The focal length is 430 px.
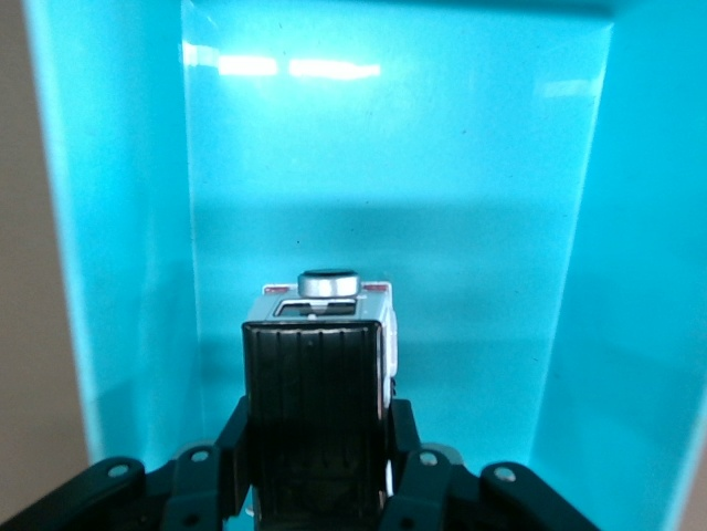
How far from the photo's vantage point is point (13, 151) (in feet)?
0.72

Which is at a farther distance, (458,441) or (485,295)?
(458,441)

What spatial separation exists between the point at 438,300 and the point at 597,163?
116mm

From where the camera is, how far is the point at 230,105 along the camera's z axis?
220 millimetres

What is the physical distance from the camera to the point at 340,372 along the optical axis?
0.13 meters

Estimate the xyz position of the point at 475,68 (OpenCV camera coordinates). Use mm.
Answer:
(63, -105, 224)

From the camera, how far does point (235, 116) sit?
0.727ft

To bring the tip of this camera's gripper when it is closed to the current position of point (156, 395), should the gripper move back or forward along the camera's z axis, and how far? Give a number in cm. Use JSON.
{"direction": "forward", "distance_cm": 4.1}

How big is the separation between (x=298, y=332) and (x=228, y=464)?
1.66 inches

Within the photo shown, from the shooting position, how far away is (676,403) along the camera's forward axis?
173mm

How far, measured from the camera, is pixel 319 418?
135 millimetres

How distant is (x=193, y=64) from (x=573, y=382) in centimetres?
26.9

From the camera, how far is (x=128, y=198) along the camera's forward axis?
17.3cm

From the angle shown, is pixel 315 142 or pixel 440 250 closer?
pixel 315 142

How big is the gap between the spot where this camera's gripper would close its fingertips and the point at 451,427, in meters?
0.15

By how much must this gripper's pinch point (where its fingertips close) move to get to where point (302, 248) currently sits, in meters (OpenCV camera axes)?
(-0.020, -0.070, 0.079)

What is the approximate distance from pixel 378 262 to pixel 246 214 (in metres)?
0.08

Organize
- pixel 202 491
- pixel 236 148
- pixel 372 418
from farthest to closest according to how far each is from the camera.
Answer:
pixel 236 148
pixel 372 418
pixel 202 491

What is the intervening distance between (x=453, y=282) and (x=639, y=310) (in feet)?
0.31

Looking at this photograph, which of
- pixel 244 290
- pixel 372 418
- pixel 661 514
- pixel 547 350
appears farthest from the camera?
pixel 547 350

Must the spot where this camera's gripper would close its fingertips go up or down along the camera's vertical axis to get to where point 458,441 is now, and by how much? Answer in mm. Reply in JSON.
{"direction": "down", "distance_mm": 58}

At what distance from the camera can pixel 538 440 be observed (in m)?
0.28

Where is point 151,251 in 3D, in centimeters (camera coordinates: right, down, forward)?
(-9.3, -0.7, 19.5)

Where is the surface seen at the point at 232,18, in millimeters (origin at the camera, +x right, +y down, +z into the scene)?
(-61, -123, 209)

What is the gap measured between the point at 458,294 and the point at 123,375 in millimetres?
181

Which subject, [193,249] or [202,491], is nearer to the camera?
[202,491]

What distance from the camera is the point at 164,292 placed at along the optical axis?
0.21m
